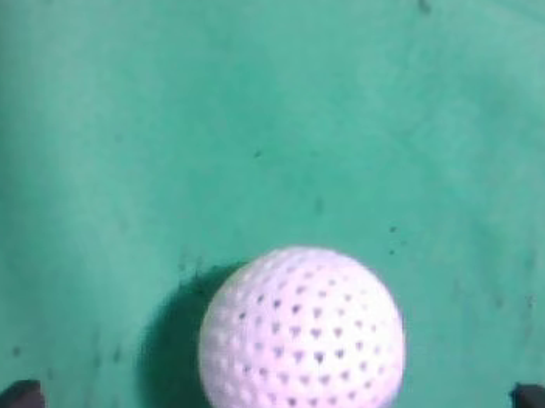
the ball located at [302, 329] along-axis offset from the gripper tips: 1.8 centimetres
